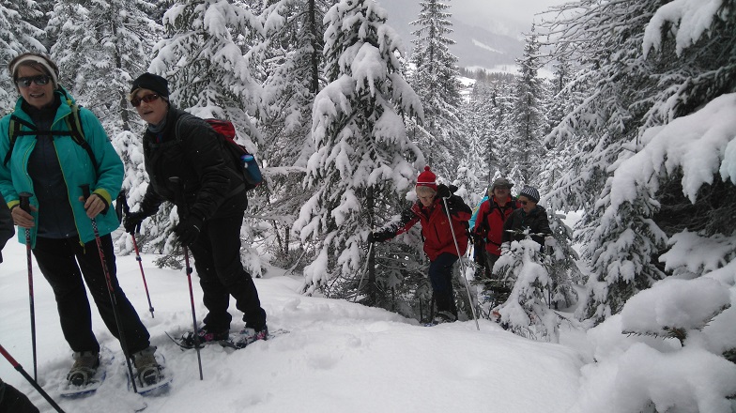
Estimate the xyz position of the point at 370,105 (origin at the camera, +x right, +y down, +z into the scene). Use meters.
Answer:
(0.05, -1.95, 7.14)

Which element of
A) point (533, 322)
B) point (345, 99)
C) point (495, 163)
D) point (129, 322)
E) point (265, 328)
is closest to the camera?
point (129, 322)

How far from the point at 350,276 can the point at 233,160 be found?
4.73 m

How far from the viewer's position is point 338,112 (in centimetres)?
704

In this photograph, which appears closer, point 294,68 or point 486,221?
point 486,221

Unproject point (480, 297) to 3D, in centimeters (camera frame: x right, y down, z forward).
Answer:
(282, 228, 931)

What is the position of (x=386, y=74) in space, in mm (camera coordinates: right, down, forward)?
(337, -2425, 6801)

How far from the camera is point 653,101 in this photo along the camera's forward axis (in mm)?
5953

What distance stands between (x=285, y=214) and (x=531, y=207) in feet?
24.0

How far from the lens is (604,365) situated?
70.6 inches

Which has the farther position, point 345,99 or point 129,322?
point 345,99

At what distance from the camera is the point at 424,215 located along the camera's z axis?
6059 mm

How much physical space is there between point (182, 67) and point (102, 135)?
21.8 feet

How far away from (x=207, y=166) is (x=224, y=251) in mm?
836

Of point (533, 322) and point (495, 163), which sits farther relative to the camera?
point (495, 163)

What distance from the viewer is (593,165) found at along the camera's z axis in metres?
8.14

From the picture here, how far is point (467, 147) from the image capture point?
116ft

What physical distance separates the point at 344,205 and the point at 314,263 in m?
1.35

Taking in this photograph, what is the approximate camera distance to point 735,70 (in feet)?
13.5

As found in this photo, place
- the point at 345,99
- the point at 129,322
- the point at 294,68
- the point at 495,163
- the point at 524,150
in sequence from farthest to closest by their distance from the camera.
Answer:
the point at 495,163 → the point at 524,150 → the point at 294,68 → the point at 345,99 → the point at 129,322

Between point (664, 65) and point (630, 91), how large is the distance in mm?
1326

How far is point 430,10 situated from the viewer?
2547 centimetres

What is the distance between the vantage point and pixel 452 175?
3206 centimetres
